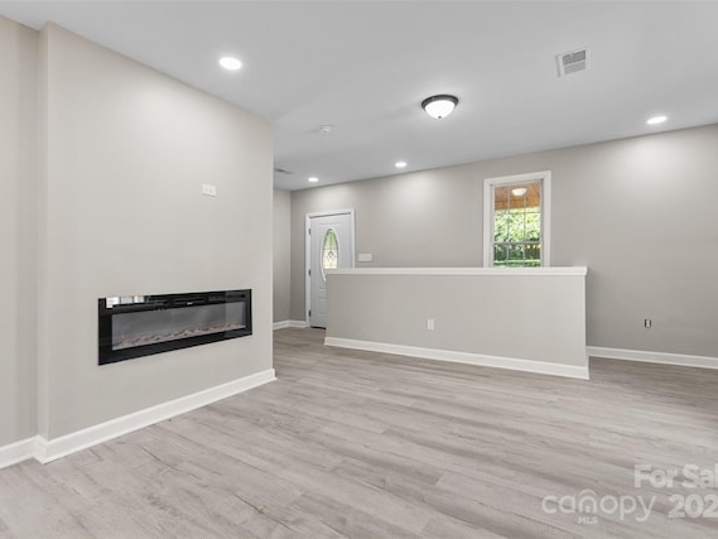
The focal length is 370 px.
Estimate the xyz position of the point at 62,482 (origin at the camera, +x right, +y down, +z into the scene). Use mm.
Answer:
(-1567, 1127, 1979)

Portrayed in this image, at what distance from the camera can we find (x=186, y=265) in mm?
3024

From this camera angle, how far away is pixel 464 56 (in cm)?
275

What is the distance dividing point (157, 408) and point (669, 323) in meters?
5.35

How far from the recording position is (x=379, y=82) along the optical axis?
10.3 feet

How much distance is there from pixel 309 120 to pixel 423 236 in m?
2.76

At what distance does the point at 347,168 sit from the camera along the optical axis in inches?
232

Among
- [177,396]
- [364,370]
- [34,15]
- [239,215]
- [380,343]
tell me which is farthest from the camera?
[380,343]

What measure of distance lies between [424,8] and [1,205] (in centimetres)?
279

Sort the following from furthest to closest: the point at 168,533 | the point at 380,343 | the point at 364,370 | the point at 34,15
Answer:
the point at 380,343 > the point at 364,370 > the point at 34,15 > the point at 168,533

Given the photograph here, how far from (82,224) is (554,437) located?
339cm

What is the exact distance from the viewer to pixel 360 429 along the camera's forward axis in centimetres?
258

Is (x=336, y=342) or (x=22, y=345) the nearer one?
(x=22, y=345)

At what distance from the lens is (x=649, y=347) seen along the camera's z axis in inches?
174

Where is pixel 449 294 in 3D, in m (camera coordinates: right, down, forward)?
(1.13, 0.31, 4.63)

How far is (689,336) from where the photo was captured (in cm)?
422

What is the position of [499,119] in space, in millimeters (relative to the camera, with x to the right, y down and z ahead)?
(1481, -1586, 3923)

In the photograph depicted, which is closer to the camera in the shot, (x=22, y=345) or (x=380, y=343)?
(x=22, y=345)

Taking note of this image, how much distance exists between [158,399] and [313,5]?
290 centimetres

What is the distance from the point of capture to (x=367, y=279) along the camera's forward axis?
5245mm

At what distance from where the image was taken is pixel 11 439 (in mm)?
2239

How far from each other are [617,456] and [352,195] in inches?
213

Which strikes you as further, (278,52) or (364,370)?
(364,370)
